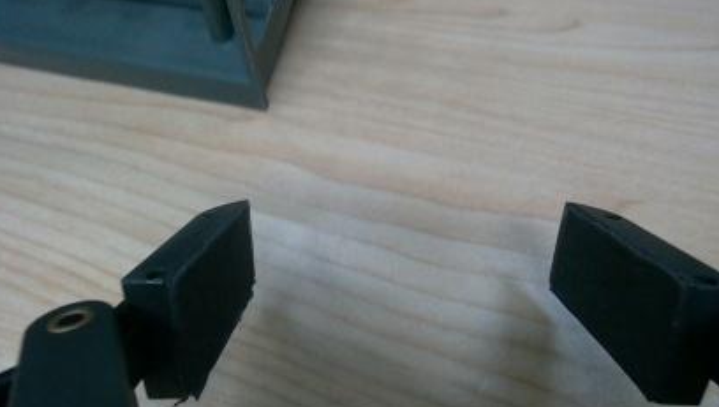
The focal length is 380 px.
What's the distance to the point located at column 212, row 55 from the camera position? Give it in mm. 144
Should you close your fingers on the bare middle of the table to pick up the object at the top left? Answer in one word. No
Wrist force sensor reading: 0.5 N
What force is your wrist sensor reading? 0.5 N
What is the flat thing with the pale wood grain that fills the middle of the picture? A wooden-looking tabletop
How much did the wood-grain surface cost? I can't tell what it cost from a photo.
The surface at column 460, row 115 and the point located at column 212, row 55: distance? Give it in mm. 96
